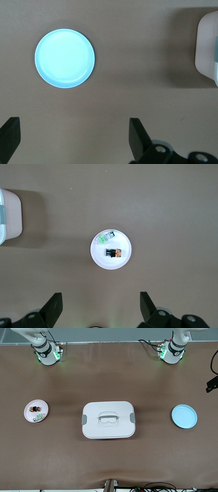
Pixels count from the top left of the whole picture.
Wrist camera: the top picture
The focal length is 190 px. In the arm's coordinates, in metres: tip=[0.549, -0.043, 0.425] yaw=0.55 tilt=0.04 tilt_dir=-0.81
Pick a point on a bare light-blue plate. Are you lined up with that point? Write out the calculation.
Bare light-blue plate: pixel (64, 57)
Spot straight below the gripper: (81, 60)
Offset right in the picture ≈ -0.054 m
Offset up in the picture ≈ 0.012 m
Picture right, in the arm's axes = (cos(yaw), sin(yaw)) = (cos(0.55), sin(0.55)) = (0.853, 0.523)
Picture up, in the arm's axes = (-sin(yaw), cos(yaw)) = (-0.523, 0.853)
Move = offset right × picture right + offset up × picture up = -0.054 × (0.853, 0.523) + 0.012 × (-0.523, 0.853) = (-0.052, -0.018) m
Goal = tip + move = (0.549, -0.043) + (-0.052, -0.018) = (0.497, -0.061) m
Distance to move = √((-0.052)² + (-0.018)²) = 0.055 m
Lined up (within 0.02 m)? 0.055 ≥ 0.02, so no
